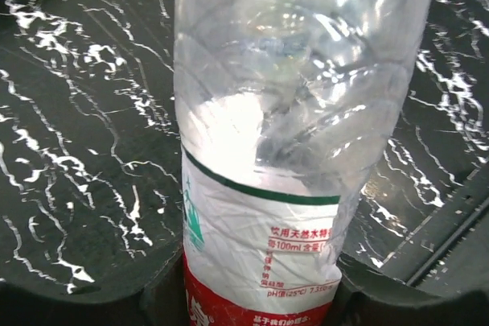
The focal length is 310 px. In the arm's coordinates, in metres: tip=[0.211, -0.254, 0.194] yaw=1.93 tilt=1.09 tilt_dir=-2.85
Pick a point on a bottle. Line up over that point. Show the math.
Bottle: pixel (291, 84)
Spot straight below the gripper: (252, 232)
Offset right in the picture ≈ -0.002 m
Offset up in the picture ≈ 0.022 m
Picture right, in the arm's axes = (cos(yaw), sin(yaw)) = (cos(1.93), sin(1.93)) = (-0.352, 0.936)
Picture up, in the arm's axes = (-sin(yaw), cos(yaw)) = (-0.936, -0.352)
Move = offset right × picture right + offset up × picture up = -0.002 × (-0.352, 0.936) + 0.022 × (-0.936, -0.352) = (-0.020, -0.010) m
Goal = tip + move = (0.211, -0.254) + (-0.020, -0.010) = (0.191, -0.264) m
Length of the move = √((-0.020)² + (-0.010)²) = 0.022 m
Already lined up (within 0.02 m)? 0.022 ≥ 0.02, so no
